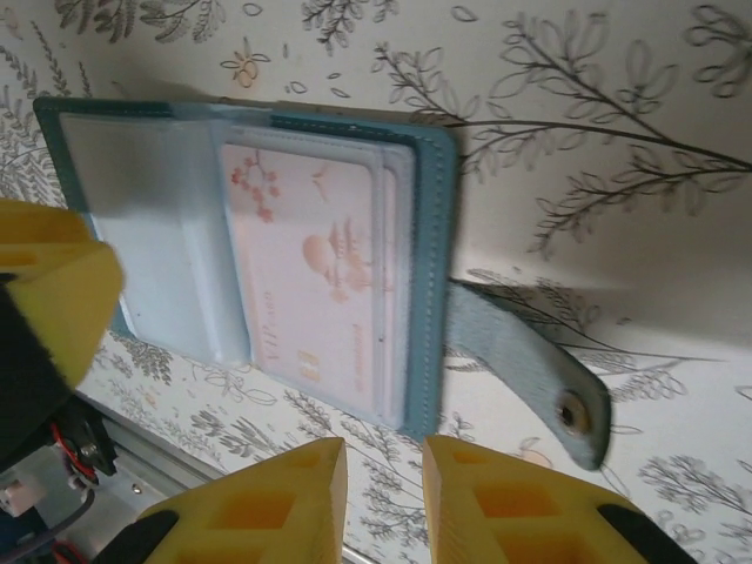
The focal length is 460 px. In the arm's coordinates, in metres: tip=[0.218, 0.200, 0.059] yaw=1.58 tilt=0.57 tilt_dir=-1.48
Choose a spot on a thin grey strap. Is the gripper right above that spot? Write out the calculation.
Thin grey strap: at (565, 394)
Where the gripper would land: (476, 337)
Error right in the image ≈ 0.028 m
Error up in the image ≈ 0.001 m
Image right, in the arm's axes = (cos(yaw), sin(yaw)) = (cos(1.58), sin(1.58)) = (-0.009, 1.000)
Image up, in the arm's axes = (-sin(yaw), cos(yaw)) = (-1.000, -0.009)
Move = error right · image right + error up · image up = 0.028 · (-0.009, 1.000) + 0.001 · (-1.000, -0.009) = (-0.001, 0.028) m
Goal = tip + move = (0.218, 0.200) + (-0.001, 0.028) = (0.217, 0.228) m
Length of the move = √((-0.001)² + 0.028²) = 0.028 m
Lined up (within 0.02 m)? 0.028 ≥ 0.02, so no
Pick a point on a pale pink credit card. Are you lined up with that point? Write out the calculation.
Pale pink credit card: at (301, 210)
Where the gripper would land: (476, 337)
Error right in the image ≈ -0.053 m
Error up in the image ≈ 0.030 m
Image right, in the arm's axes = (cos(yaw), sin(yaw)) = (cos(1.58), sin(1.58)) = (-0.009, 1.000)
Image up, in the arm's axes = (-sin(yaw), cos(yaw)) = (-1.000, -0.009)
Move = error right · image right + error up · image up = -0.053 · (-0.009, 1.000) + 0.030 · (-1.000, -0.009) = (-0.030, -0.053) m
Goal = tip + move = (0.218, 0.200) + (-0.030, -0.053) = (0.188, 0.147) m
Length of the move = √((-0.030)² + (-0.053)²) = 0.061 m
Lined up (within 0.02 m)? 0.061 ≥ 0.02, so no
